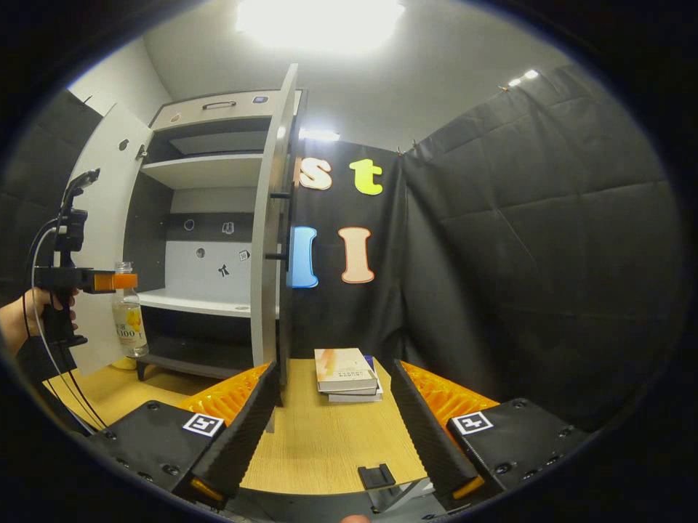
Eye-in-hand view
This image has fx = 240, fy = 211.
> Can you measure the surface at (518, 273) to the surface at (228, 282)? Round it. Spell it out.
Ninety-eight centimetres
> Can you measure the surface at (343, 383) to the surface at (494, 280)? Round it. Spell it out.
Sixty-four centimetres
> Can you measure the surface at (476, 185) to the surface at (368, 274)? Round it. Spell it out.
Sixty-eight centimetres
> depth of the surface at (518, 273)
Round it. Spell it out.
Sixty-two centimetres
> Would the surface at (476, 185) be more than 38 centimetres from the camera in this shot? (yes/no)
Yes
